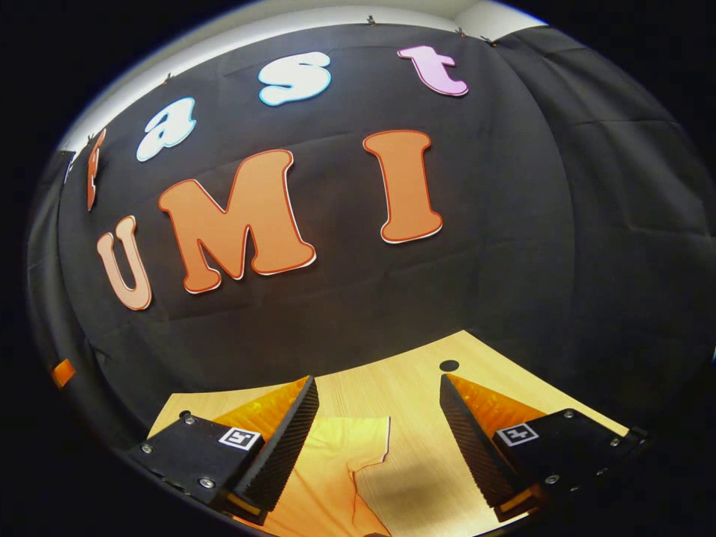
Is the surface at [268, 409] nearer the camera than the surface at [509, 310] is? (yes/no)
Yes.

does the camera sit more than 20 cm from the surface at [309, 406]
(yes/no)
No.

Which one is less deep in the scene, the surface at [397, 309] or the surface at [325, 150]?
surface at [325, 150]

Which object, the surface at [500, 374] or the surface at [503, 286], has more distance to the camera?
surface at [503, 286]

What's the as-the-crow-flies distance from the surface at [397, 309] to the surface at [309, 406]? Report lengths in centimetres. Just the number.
52.5

